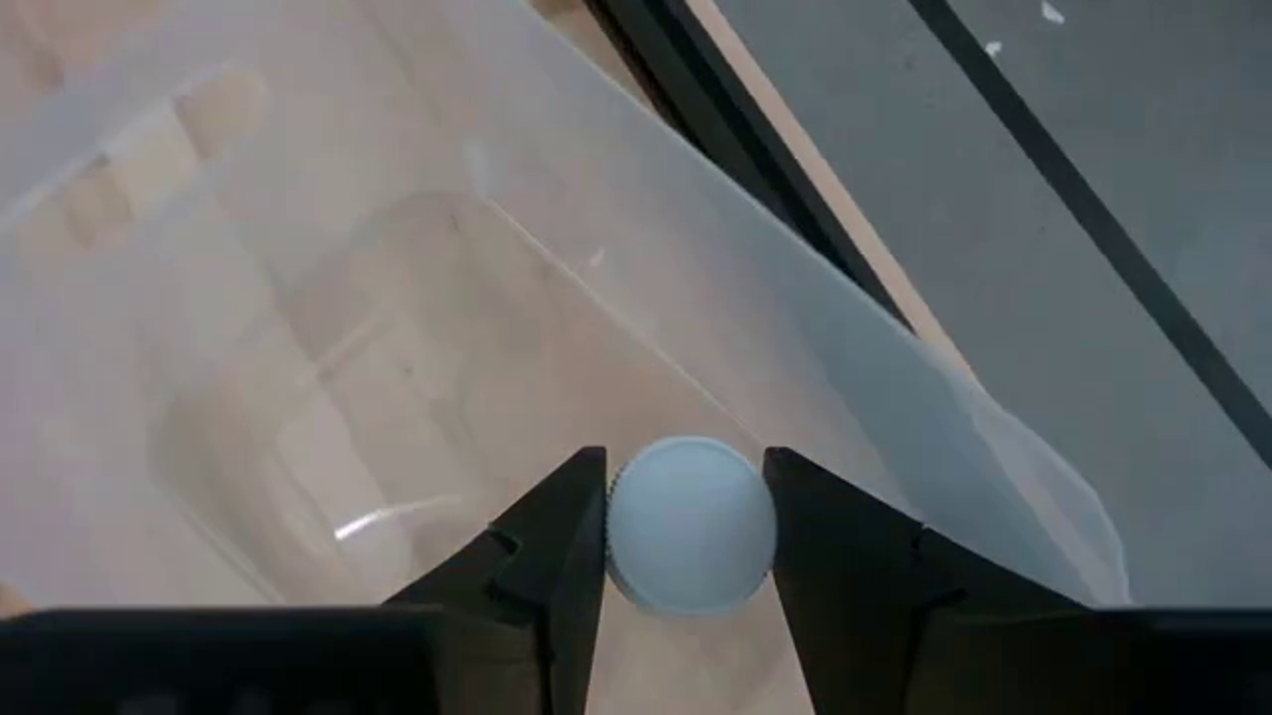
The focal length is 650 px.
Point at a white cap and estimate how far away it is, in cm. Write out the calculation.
Location: (690, 519)
Endpoints: (691, 437), (691, 614)
Size in pixels = 614 - 437 = 177 px
True size ≈ 2.5 cm
Depth = focal length · true size / size in pixels = 650 · 2.5 / 177 = 9.2 cm
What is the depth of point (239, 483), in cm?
17.5
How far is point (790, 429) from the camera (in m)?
0.19
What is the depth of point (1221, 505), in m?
0.88
